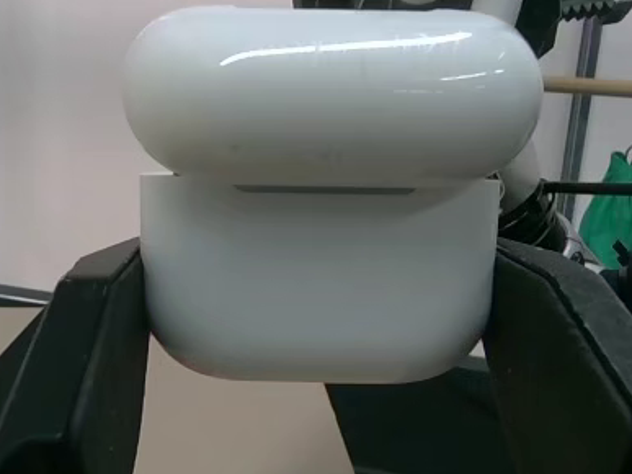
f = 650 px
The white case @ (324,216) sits 3 inches from the camera.
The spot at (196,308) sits 3 inches from the camera.
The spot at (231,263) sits 3 inches from the camera.
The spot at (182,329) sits 3 inches from the camera.
